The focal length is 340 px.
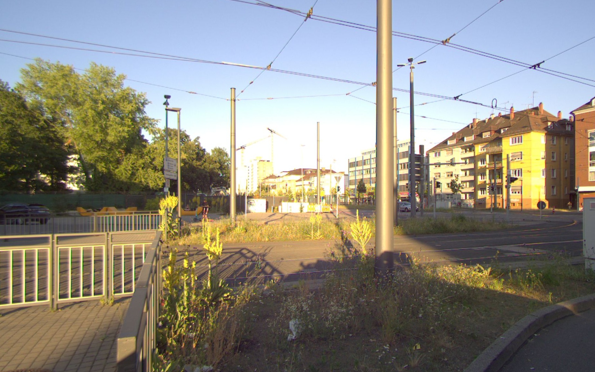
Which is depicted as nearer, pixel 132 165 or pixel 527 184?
pixel 132 165

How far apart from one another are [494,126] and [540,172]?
51.6ft

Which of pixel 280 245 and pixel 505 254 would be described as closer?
pixel 505 254

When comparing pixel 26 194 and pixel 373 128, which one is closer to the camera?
pixel 373 128

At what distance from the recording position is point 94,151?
5134 cm

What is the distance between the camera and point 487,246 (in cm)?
1045

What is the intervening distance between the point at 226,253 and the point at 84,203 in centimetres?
3961

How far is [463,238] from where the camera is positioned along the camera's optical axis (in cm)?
1237

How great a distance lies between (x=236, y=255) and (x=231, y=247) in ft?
5.02

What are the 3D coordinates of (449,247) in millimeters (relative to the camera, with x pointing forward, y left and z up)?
(10227, -4593, -1773)

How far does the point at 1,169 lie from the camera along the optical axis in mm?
48414

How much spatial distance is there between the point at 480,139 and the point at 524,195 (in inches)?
679

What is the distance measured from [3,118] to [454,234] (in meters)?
56.9

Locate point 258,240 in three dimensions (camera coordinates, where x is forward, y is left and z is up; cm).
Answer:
(1178, 134, -180)

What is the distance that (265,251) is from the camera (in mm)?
9259

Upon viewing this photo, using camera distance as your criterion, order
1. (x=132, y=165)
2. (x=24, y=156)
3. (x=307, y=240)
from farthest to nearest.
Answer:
(x=132, y=165) > (x=24, y=156) > (x=307, y=240)

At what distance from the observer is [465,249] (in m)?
9.71

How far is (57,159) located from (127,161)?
31.2 feet

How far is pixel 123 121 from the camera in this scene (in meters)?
54.2

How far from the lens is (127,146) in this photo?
64312 millimetres

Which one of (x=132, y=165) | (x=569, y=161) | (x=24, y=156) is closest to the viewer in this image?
(x=24, y=156)

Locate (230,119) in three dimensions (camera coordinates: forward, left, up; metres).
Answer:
(16.01, 3.08, 2.95)

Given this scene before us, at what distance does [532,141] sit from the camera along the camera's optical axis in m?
67.4
